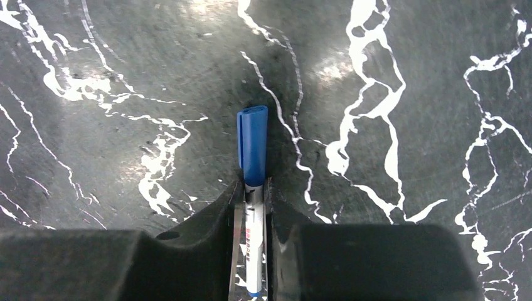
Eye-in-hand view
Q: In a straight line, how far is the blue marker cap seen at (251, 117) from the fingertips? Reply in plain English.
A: About 4.4 centimeters from the blue marker cap seen at (251, 117).
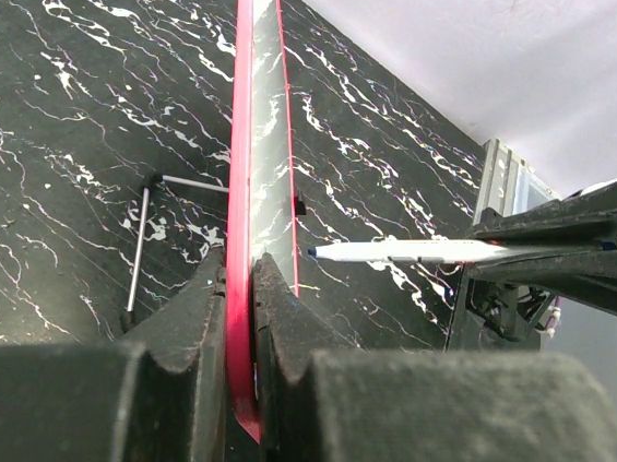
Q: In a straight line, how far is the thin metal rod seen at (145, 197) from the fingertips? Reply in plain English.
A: About 30.4 centimeters from the thin metal rod seen at (145, 197).
